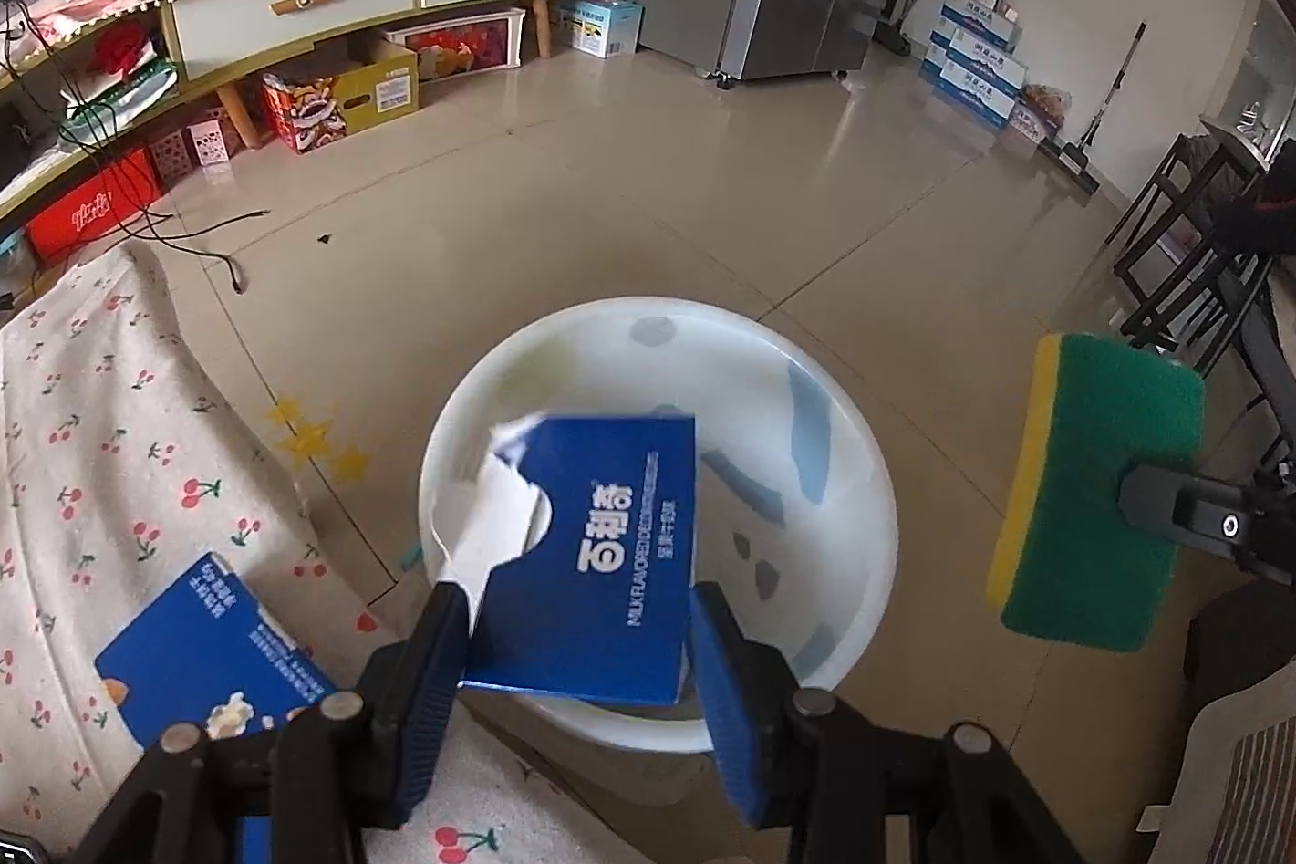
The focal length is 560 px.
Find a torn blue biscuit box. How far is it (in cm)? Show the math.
Position in the image: (570, 556)
Edges: (451, 548), (691, 562)
Span in pixels = sqrt((691 - 451)**2 + (562 - 548)**2) = 240 px
Actual span ~ 5.7 cm
Depth = focal length * actual span / span in pixels = 560 * 5.7 / 240 = 13.3 cm
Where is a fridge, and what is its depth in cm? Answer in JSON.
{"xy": [717, 5], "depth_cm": 99.5}
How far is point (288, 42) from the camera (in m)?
0.704
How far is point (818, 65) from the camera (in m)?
1.265
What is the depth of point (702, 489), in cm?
34.0
